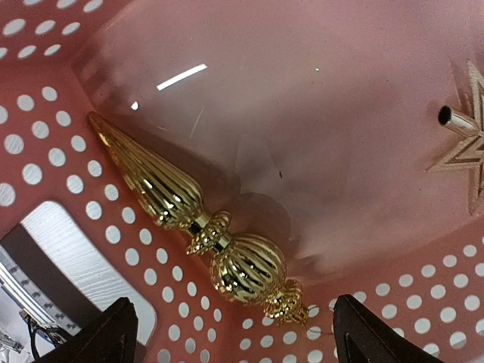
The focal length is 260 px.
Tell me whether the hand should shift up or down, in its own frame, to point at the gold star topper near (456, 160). For pointing at the gold star topper near (456, 160), the required vertical shift in the end effector's frame is up.
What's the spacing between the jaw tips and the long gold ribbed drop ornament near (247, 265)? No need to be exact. About 3 centimeters from the long gold ribbed drop ornament near (247, 265).
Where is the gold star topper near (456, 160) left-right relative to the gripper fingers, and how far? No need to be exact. Maybe 12 centimeters to the right.
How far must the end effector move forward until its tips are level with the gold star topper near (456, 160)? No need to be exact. 4 centimeters or so.
